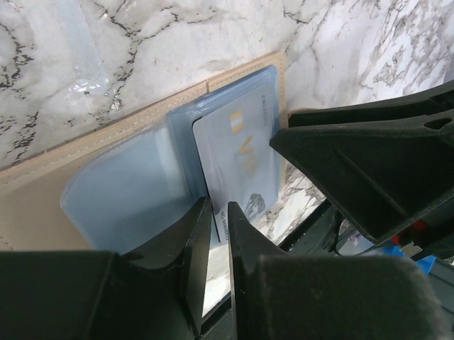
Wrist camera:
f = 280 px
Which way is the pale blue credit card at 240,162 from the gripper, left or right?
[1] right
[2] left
[1] right
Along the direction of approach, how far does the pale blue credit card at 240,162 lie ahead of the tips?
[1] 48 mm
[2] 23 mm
[2] 23 mm
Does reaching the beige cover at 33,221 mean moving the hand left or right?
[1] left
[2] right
[1] left
